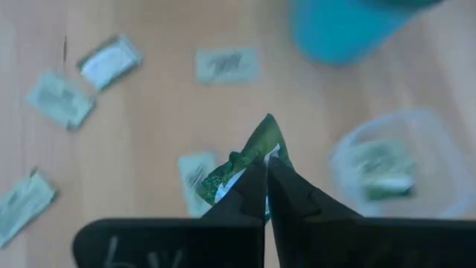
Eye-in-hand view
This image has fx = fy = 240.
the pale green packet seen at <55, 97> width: 1.4 in
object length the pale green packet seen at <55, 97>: 2.2 in
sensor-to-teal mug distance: 7.5 in
